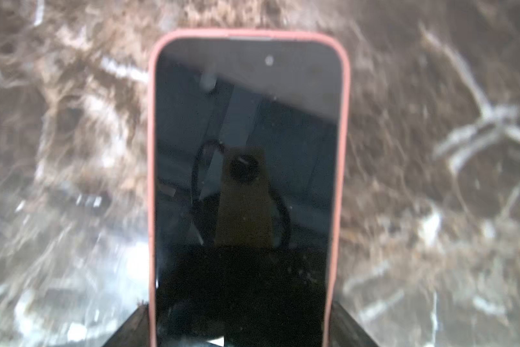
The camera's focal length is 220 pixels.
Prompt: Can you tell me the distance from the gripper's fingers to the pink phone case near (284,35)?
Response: 0.112 m

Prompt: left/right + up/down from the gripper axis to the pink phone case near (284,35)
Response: 0.017 m right, 0.102 m up

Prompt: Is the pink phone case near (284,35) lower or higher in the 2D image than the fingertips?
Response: higher

